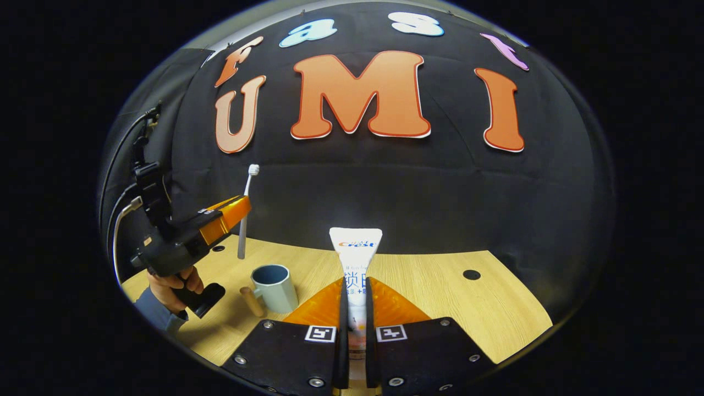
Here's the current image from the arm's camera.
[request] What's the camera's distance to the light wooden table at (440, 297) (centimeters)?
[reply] 29.3 cm
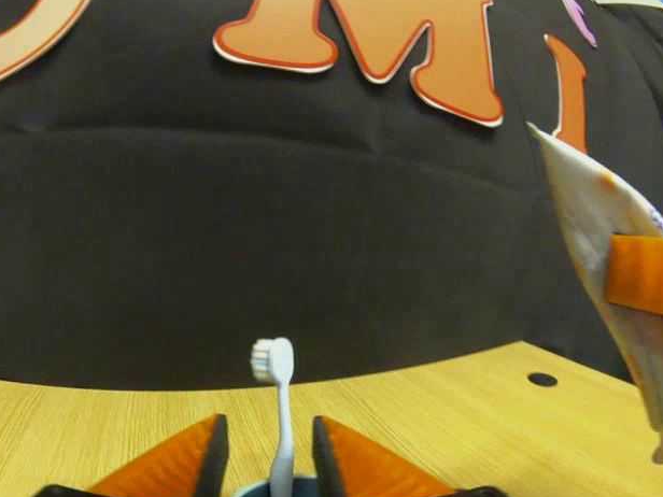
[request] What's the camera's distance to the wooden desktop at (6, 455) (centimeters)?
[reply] 13.6 cm
